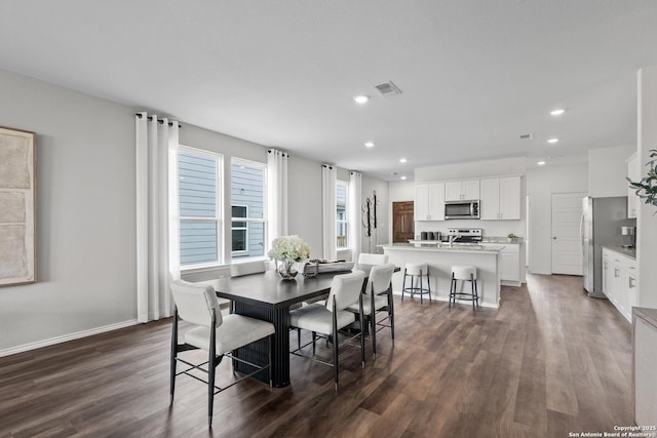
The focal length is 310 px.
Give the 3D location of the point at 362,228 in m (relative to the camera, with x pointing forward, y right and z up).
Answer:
(8.98, 0.98, -0.26)

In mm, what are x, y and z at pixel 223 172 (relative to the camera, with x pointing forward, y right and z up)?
(5137, -1721, 755)

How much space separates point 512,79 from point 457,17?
1.32 m

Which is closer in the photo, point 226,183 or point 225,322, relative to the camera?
point 225,322

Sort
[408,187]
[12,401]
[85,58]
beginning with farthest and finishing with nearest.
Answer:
[408,187], [85,58], [12,401]

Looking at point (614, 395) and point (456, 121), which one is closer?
point (614, 395)

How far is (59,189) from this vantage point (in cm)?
336

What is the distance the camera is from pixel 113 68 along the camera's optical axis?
2965mm

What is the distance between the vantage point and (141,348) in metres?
3.24

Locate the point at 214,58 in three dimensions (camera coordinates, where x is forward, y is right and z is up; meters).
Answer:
(2.79, -1.02, 1.42)

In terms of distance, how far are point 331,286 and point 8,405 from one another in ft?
8.03

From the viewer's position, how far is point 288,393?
2.37 metres

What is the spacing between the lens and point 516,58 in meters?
2.76

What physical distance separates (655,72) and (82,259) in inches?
240

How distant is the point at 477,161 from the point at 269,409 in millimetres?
6738

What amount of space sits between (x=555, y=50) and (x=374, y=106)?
183cm

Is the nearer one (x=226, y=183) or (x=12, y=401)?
(x=12, y=401)

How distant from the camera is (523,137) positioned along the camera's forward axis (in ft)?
17.1

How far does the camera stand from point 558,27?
7.58ft

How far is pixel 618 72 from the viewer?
9.82ft

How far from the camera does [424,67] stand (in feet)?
9.56

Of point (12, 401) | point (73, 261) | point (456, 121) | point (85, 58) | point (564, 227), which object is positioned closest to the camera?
point (12, 401)

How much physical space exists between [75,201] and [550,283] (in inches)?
329
